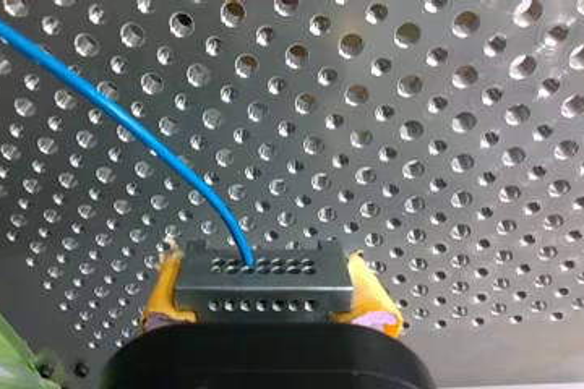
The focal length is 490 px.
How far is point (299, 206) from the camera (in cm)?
23.4
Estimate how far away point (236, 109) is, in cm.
20.4
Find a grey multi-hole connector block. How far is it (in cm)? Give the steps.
Pixel: (294, 287)
Edge pixels: (177, 281), (349, 281)
Size in the image = 349 − 177 = 172 px
Physical size ≈ 4.0 cm
Depth = focal length × physical size / size in the image = 490 × 4.0 / 172 = 11.4 cm
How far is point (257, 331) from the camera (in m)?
0.084
